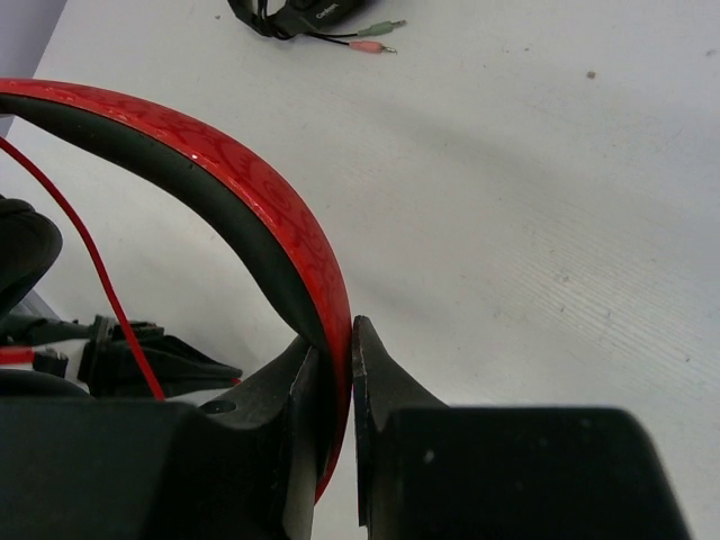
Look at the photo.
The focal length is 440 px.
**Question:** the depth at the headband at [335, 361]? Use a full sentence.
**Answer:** The depth at the headband at [335, 361] is 0.114 m.

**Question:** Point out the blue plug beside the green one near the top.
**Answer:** The plug beside the green one is pink, not blue.

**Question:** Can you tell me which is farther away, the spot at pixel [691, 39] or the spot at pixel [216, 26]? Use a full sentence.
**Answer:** Measured from the camera, the farther of the spot at pixel [691, 39] and the spot at pixel [216, 26] is the spot at pixel [216, 26].

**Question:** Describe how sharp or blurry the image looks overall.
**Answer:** Slightly soft and a bit grainy

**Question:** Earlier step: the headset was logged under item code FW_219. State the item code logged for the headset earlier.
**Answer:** The headset was logged under item code FW_219.

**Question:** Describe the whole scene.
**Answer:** A black gripper is closed around a curved red band with a dark inner lining, which looks like part of a headset. Behind it is a pale, lightly marked surface. At the top, a black object lies with cables ending in a green plug and a pink plug.

